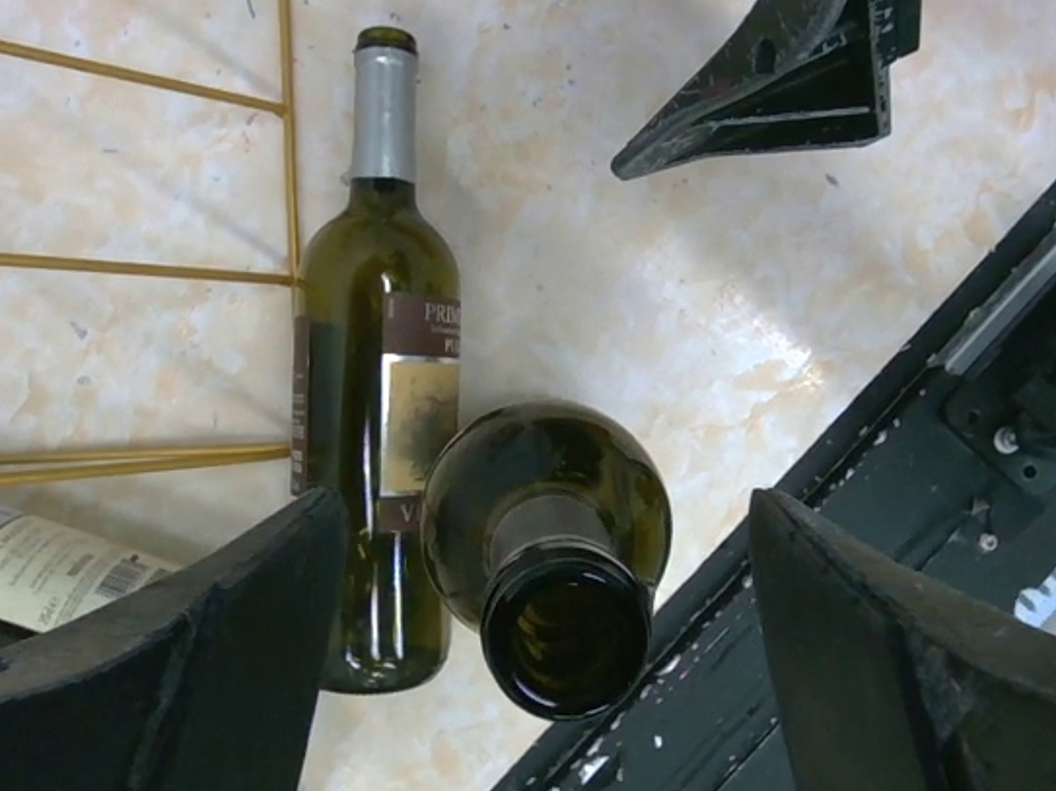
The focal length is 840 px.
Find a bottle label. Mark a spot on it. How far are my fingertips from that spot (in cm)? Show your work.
Where the fingertips would meet: pixel (544, 505), depth ≈ 14.9 cm
Bottle label: pixel (419, 319), depth ≈ 35.6 cm
Forward = object depth − fingertip depth = 35.6 − 14.9 = 20.7 cm
Right of the fingertips ≈ -5.3 cm
Down from the fingertips ≈ -5.2 cm
Total distance = √(forward² + right² + down²) = √(20.7² + (-5.3)² + (-5.2)²) = 22.0 cm
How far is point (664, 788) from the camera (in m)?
0.427
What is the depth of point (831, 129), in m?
0.230
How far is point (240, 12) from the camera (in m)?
0.419
